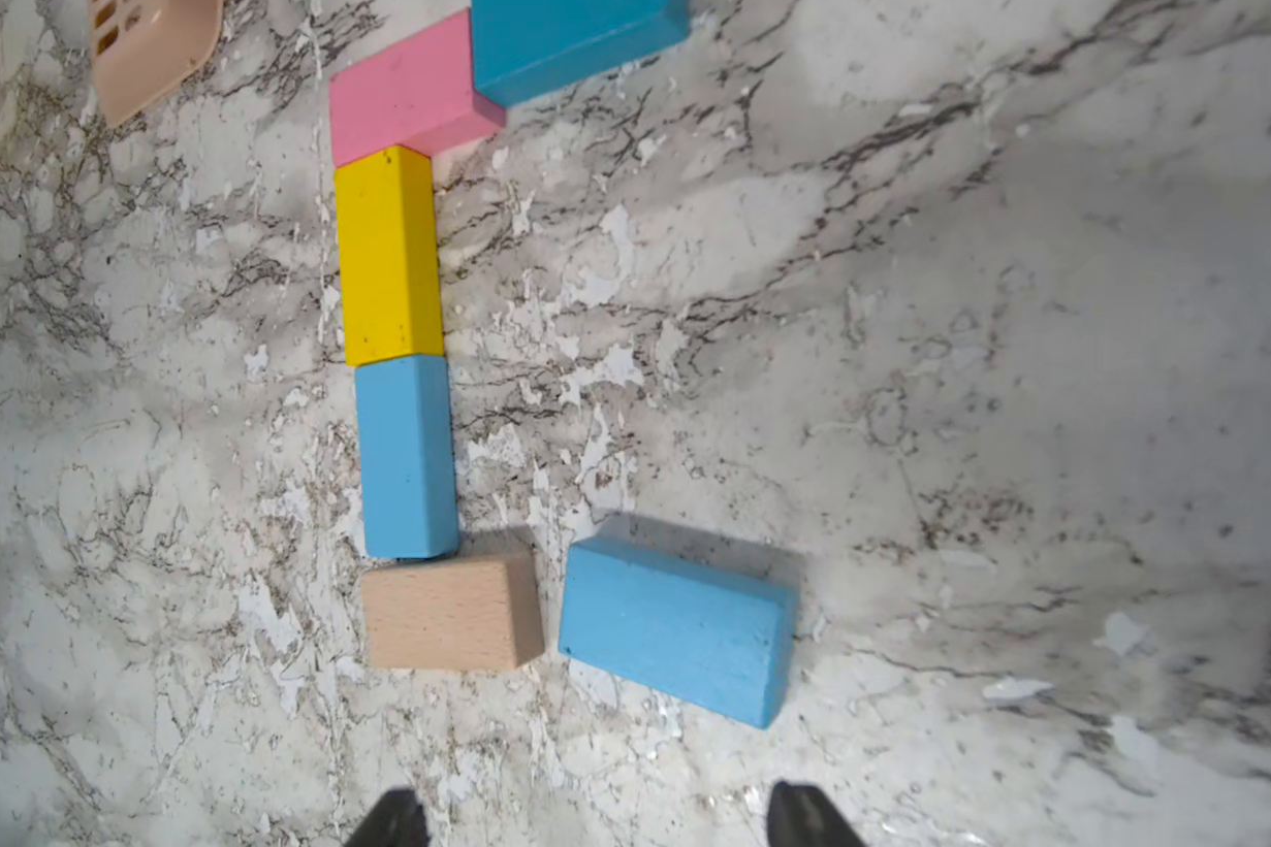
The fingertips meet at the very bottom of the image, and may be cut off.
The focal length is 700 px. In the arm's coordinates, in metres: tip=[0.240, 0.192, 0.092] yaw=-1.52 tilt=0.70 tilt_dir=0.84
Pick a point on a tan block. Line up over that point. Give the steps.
Tan block: at (451, 611)
Spot straight below the gripper: (752, 680)
Offset right in the picture ≈ -0.090 m
Offset up in the picture ≈ 0.004 m
Picture right, in the arm's axes = (cos(yaw), sin(yaw)) = (cos(-1.52), sin(-1.52)) = (0.051, -0.999)
Picture up, in the arm's axes = (-sin(yaw), cos(yaw)) = (0.999, 0.051)
Move = offset right · picture right + offset up · picture up = -0.090 · (0.051, -0.999) + 0.004 · (0.999, 0.051) = (-0.001, 0.090) m
Target = tip + move = (0.240, 0.192) + (-0.001, 0.090) = (0.239, 0.282) m
Distance to move = √((-0.001)² + 0.090²) = 0.090 m
Already lined up (within 0.02 m)? 0.090 ≥ 0.02, so no
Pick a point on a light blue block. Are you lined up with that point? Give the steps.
Light blue block: at (407, 455)
Spot straight below the gripper: (752, 680)
Offset right in the picture ≈ -0.107 m
Offset up in the picture ≈ 0.046 m
Picture right, in the arm's axes = (cos(yaw), sin(yaw)) = (cos(-1.52), sin(-1.52)) = (0.051, -0.999)
Picture up, in the arm's axes = (-sin(yaw), cos(yaw)) = (0.999, 0.051)
Move = offset right · picture right + offset up · picture up = -0.107 · (0.051, -0.999) + 0.046 · (0.999, 0.051) = (0.040, 0.109) m
Target = tip + move = (0.240, 0.192) + (0.040, 0.109) = (0.280, 0.301) m
Distance to move = √(0.040² + 0.109²) = 0.116 m
Lined up (within 0.02 m)? 0.116 ≥ 0.02, so no
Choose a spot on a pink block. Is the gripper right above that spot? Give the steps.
Pink block: at (407, 98)
Spot straight below the gripper: (752, 680)
Offset right in the picture ≈ -0.104 m
Offset up in the picture ≈ 0.147 m
Picture right, in the arm's axes = (cos(yaw), sin(yaw)) = (cos(-1.52), sin(-1.52)) = (0.051, -0.999)
Picture up, in the arm's axes = (-sin(yaw), cos(yaw)) = (0.999, 0.051)
Move = offset right · picture right + offset up · picture up = -0.104 · (0.051, -0.999) + 0.147 · (0.999, 0.051) = (0.142, 0.111) m
Target = tip + move = (0.240, 0.192) + (0.142, 0.111) = (0.382, 0.303) m
Distance to move = √(0.142² + 0.111²) = 0.180 m
Lined up (within 0.02 m)? 0.180 ≥ 0.02, so no
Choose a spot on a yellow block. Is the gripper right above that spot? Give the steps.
Yellow block: at (390, 251)
Spot straight below the gripper: (752, 680)
Offset right in the picture ≈ -0.112 m
Offset up in the picture ≈ 0.106 m
Picture right, in the arm's axes = (cos(yaw), sin(yaw)) = (cos(-1.52), sin(-1.52)) = (0.051, -0.999)
Picture up, in the arm's axes = (-sin(yaw), cos(yaw)) = (0.999, 0.051)
Move = offset right · picture right + offset up · picture up = -0.112 · (0.051, -0.999) + 0.106 · (0.999, 0.051) = (0.100, 0.117) m
Target = tip + move = (0.240, 0.192) + (0.100, 0.117) = (0.340, 0.309) m
Distance to move = √(0.100² + 0.117²) = 0.154 m
Lined up (within 0.02 m)? 0.154 ≥ 0.02, so no
